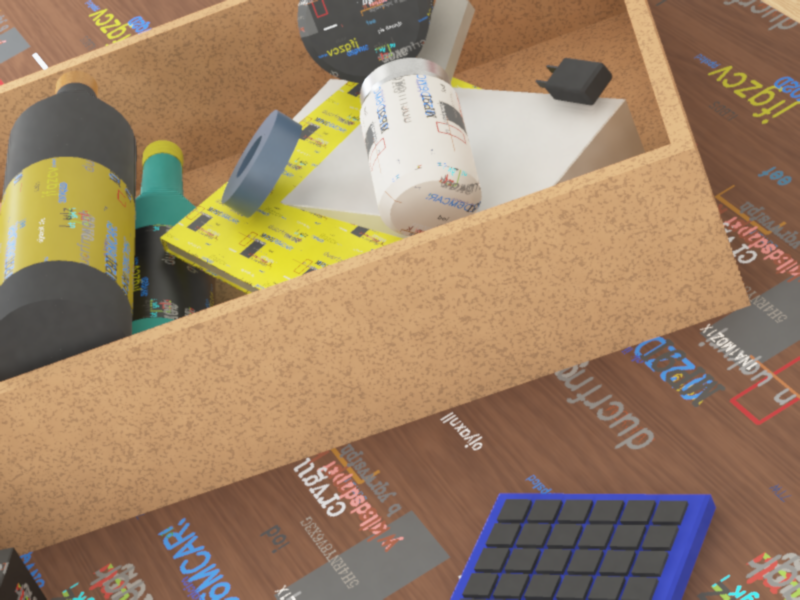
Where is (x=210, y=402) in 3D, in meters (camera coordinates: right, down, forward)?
(-0.115, 0.062, 1.410)

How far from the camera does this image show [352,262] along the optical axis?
1.367m

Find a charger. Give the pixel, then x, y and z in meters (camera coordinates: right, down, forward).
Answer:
(577, 81), at (0.114, -0.140, 1.483)

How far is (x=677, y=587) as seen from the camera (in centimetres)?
121.8

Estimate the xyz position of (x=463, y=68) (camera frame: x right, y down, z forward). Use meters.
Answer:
(0.048, -0.173, 1.734)

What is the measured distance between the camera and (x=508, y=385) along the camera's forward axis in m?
1.419

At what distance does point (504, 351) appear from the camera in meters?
1.404

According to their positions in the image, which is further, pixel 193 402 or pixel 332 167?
pixel 332 167

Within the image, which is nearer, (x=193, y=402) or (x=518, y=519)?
(x=518, y=519)

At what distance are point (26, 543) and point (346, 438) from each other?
216 mm

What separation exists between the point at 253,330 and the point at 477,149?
0.215 metres

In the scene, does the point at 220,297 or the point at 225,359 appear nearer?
the point at 225,359

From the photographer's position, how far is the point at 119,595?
1.400 m

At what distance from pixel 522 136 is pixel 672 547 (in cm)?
35.5

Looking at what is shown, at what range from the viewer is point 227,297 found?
5.283 ft

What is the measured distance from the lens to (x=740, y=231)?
145.9cm

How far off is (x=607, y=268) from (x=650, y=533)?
193 mm

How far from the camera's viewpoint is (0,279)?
1432 mm
